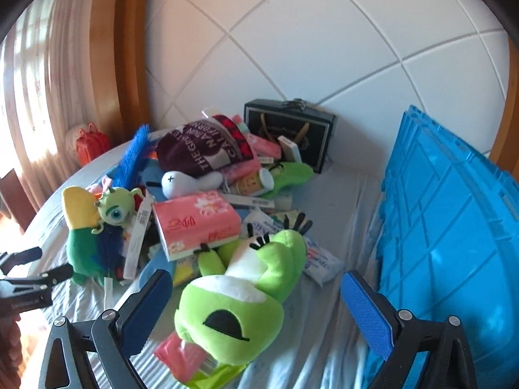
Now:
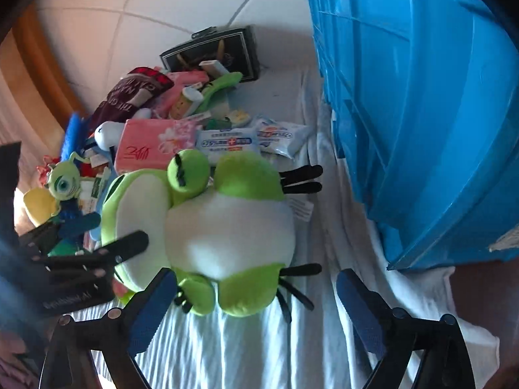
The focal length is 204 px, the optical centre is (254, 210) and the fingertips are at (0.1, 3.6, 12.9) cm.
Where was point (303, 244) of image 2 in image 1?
[300, 364]
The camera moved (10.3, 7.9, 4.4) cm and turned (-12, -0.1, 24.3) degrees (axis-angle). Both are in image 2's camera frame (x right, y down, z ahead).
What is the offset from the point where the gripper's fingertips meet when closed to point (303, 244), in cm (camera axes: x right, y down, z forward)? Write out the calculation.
Match in image 1: (300, 364)
Lens distortion: too large to triangulate
Depth by eye ≈ 21.8 cm
Right of the camera = (x - centre x) × depth / focal length = (303 - 254) × 21.8 / 204 = 5.2 cm
Down from the camera = (y - centre y) × depth / focal length = (244 - 210) × 21.8 / 204 = 3.6 cm
Offset = (right, down, depth) - fingertips = (5.2, 3.6, 21.8) - (0.1, 3.6, 12.9) = (5.1, 0.0, 8.9) cm
Between the fingers? no
